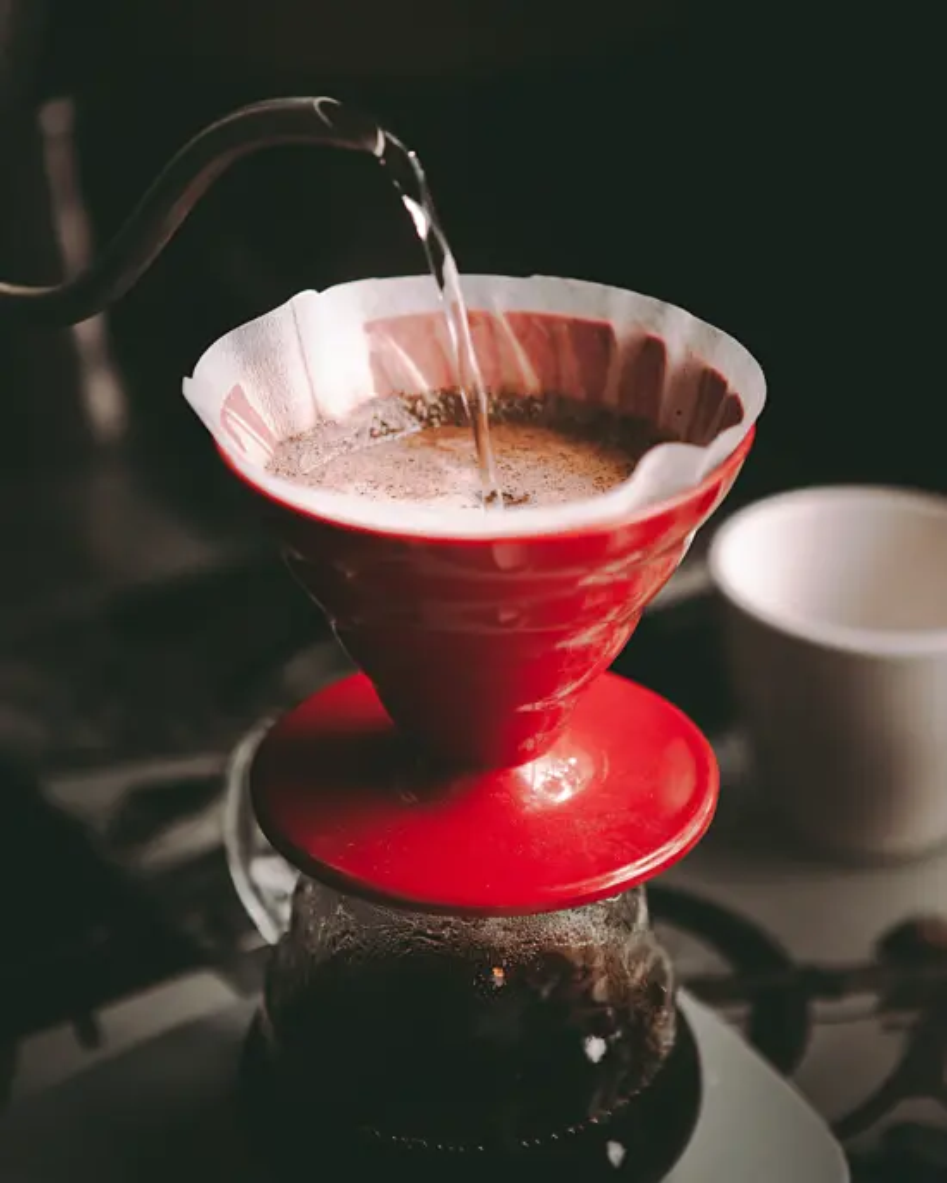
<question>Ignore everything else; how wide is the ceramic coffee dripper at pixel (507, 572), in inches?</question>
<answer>4.1 inches.</answer>
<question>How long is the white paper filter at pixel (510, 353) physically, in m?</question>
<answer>0.126 meters.</answer>
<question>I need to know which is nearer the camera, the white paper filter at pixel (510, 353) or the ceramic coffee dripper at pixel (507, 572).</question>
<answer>The ceramic coffee dripper.</answer>
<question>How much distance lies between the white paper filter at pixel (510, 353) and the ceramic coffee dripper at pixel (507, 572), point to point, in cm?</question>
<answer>8.4 centimeters.</answer>
